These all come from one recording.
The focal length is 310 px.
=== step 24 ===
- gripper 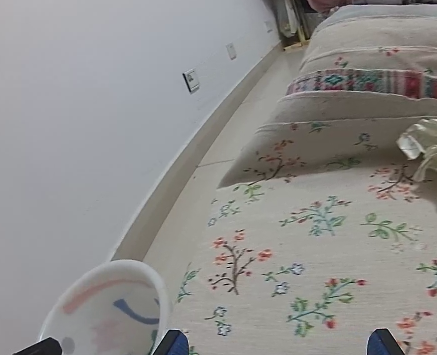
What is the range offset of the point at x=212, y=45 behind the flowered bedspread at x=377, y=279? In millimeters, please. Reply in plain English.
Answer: It's 1242 millimeters deeper.
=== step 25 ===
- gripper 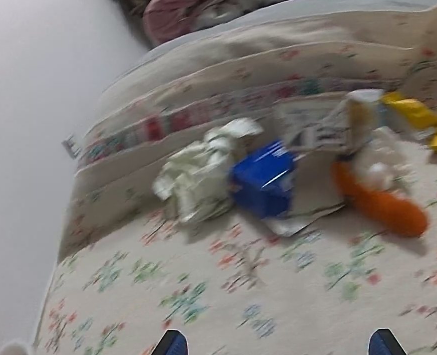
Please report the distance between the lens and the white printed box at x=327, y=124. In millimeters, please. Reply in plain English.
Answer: Depth: 171 millimeters.
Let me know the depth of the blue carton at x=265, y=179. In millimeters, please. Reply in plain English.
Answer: 207 millimeters, roughly.
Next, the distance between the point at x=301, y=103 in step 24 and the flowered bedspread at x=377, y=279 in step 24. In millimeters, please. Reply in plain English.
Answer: Around 166 millimeters.
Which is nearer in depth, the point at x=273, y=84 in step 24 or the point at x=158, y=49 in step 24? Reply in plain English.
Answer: The point at x=158, y=49 in step 24 is closer to the camera.
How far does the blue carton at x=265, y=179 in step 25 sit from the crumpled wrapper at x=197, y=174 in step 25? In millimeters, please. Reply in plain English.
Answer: Around 55 millimeters, point to point.
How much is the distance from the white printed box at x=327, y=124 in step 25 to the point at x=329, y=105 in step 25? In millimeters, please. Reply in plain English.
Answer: My estimate is 11 millimeters.
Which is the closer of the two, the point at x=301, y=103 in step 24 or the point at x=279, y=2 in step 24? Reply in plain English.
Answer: The point at x=301, y=103 in step 24, by the look of it.
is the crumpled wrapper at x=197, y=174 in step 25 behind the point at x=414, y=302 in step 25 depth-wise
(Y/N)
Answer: Y
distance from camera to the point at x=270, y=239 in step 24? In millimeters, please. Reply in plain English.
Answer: Around 231 millimeters.
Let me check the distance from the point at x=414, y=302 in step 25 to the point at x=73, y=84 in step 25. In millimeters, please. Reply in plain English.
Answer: Approximately 1570 millimeters.
